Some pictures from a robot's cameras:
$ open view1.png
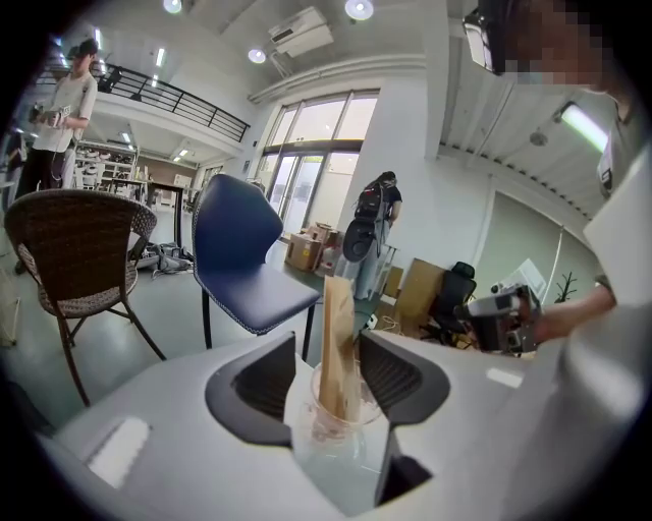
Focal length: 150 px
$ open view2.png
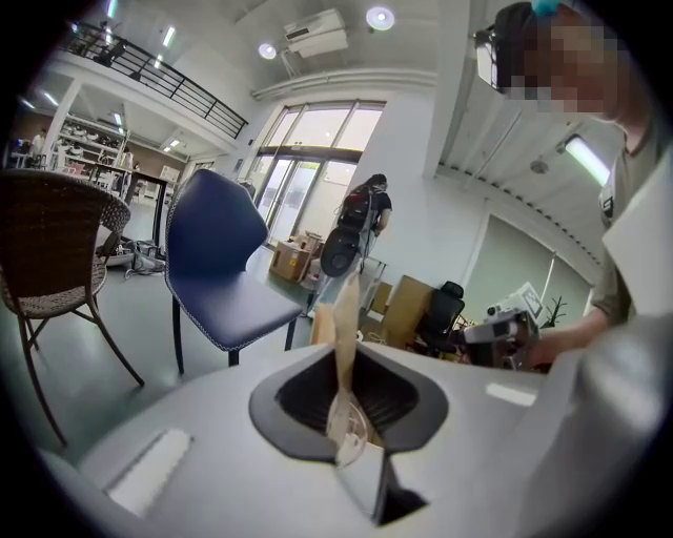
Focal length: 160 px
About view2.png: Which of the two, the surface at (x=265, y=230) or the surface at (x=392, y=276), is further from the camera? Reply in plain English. Probably the surface at (x=392, y=276).
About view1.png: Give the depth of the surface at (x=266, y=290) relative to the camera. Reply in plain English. It's about 1.8 ft away.
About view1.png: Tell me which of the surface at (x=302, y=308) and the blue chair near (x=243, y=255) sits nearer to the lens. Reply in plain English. The surface at (x=302, y=308).
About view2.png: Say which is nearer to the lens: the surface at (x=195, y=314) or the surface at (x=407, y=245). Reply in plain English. The surface at (x=195, y=314) is closest.
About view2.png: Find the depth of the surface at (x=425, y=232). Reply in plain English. Roughly 7.5 ft.
